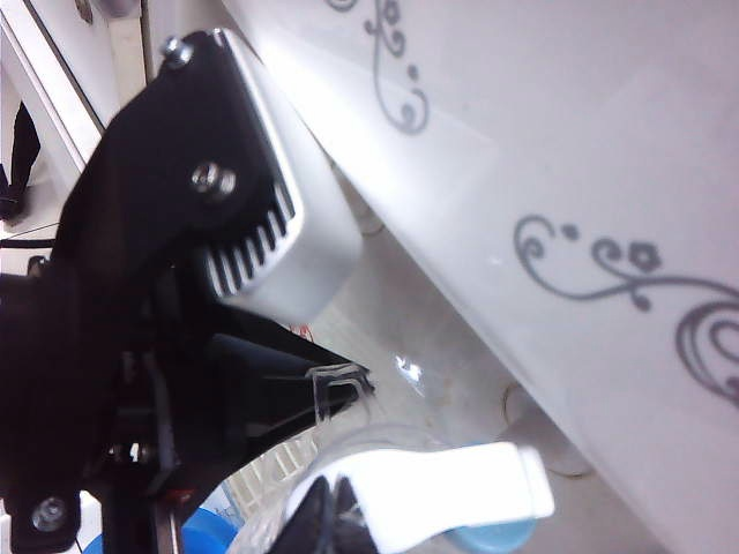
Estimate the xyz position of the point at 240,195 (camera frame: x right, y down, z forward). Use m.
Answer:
(-0.023, -0.013, 0.088)

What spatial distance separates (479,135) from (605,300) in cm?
3.2

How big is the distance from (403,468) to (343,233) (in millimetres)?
45

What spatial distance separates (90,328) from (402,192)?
7.3cm

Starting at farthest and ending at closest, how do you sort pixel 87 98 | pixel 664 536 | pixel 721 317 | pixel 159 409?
1. pixel 87 98
2. pixel 159 409
3. pixel 664 536
4. pixel 721 317

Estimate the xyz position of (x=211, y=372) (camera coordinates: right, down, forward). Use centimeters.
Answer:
(-4.6, 2.7, 14.7)

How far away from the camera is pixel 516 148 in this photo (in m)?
0.08

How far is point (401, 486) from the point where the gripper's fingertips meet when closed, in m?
0.01

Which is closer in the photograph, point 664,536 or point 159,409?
point 664,536

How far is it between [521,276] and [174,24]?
0.473 ft

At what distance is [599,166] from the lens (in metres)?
0.07

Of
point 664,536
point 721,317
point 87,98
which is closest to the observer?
point 721,317

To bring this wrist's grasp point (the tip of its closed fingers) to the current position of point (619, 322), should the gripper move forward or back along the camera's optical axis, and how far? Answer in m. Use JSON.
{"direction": "back", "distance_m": 0.018}

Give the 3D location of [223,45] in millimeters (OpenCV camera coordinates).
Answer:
(-30, -46, 105)

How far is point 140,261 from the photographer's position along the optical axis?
9.8 centimetres

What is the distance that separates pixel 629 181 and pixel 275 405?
0.397 feet

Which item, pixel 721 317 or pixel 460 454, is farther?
pixel 460 454

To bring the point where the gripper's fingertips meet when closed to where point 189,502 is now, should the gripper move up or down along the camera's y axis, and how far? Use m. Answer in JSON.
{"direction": "down", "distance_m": 0.022}

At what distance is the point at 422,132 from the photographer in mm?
93

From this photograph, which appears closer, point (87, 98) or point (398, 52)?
point (398, 52)

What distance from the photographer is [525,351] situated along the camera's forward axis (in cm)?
9.4

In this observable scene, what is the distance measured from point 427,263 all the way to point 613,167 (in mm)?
43

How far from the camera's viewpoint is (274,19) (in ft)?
0.38

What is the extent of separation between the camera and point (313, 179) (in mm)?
98

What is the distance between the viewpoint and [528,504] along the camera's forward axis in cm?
10.3

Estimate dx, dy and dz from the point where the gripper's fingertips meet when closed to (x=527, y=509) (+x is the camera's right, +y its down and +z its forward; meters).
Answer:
(0.038, 0.008, 0.007)

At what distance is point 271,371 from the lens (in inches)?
6.39
